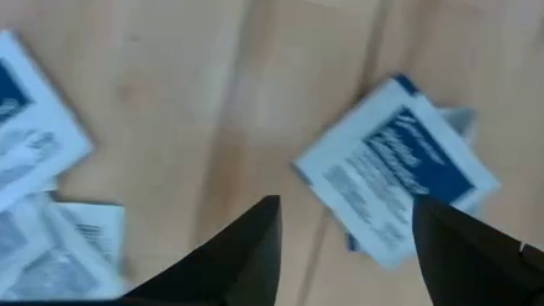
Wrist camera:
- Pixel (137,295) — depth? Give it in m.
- 0.062 metres.
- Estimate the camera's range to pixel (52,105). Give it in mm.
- 144 millimetres.
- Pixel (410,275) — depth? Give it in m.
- 0.142 metres.
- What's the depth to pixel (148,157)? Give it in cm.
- 14.7 centimetres.
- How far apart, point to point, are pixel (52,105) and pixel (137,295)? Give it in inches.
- 4.1 inches.
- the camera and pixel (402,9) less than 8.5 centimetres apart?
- No.
